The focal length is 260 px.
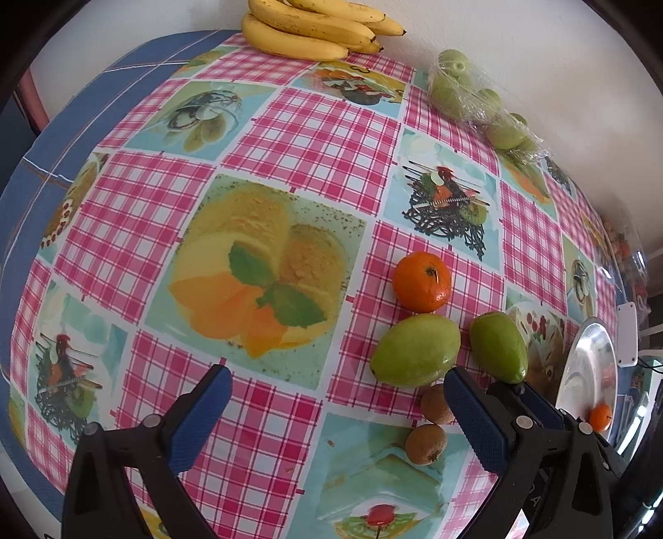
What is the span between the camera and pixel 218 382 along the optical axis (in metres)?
0.09

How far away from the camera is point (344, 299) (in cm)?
15.4

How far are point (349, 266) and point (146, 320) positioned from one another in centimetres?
13.5

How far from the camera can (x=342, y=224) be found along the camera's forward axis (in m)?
0.17

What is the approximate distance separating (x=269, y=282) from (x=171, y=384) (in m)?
0.09

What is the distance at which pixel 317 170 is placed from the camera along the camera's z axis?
0.569 ft

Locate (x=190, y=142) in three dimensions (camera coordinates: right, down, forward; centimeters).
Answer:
(-12.1, -12.5, 16.0)

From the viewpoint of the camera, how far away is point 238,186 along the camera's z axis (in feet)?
0.52

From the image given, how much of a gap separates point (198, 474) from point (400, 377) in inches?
5.25

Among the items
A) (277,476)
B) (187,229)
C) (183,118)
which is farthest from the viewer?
(183,118)

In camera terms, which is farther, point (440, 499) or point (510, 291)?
point (510, 291)

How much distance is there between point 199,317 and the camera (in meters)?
0.13

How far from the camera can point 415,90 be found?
0.24 meters

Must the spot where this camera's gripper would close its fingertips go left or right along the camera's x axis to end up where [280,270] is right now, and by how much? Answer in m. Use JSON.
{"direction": "left", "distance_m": 0.033}

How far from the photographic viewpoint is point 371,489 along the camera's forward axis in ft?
0.41

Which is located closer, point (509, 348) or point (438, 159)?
point (509, 348)

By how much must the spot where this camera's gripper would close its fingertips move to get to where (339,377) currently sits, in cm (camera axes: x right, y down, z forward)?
(0.2, 1.5, 1.1)

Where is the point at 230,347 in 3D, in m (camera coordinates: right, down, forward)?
(-0.060, 0.031, 0.133)

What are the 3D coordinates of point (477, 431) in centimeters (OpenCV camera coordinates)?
(5.2, 5.2, 7.4)

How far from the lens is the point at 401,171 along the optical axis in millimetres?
191

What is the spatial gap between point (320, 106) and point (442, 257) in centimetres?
17.6

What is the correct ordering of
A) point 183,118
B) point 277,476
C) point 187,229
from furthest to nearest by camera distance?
point 183,118 > point 187,229 > point 277,476

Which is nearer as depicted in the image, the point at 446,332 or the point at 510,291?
the point at 446,332

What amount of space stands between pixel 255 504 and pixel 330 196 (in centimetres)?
21.0

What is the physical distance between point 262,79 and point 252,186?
0.523ft

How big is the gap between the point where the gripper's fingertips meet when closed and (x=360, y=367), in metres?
0.02

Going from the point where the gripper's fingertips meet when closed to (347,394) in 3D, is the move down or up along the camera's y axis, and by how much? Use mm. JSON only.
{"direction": "down", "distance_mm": 25}
